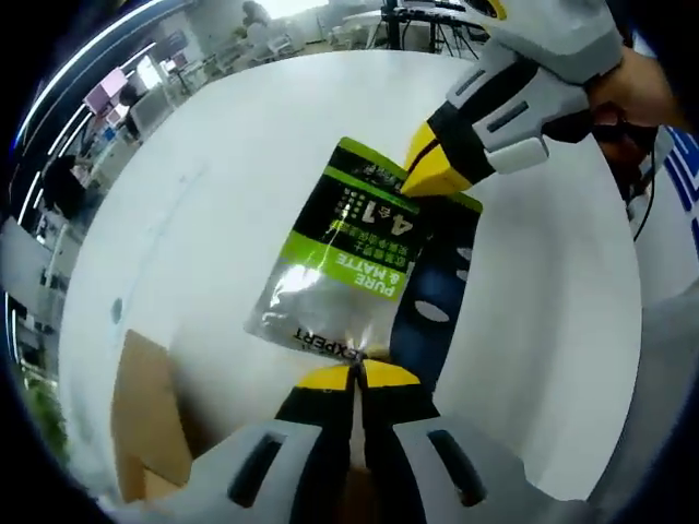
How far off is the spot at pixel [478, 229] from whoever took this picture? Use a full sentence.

The photo places the spot at pixel [478, 229] at a depth of 153 mm.

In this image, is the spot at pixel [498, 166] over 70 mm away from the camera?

Yes.

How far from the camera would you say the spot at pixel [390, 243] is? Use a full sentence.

Along the camera's viewing axis, the spot at pixel [390, 243] is 144 mm out.

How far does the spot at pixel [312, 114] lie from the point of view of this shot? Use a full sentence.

The estimated depth of the spot at pixel [312, 114] from the camera is 252 mm.

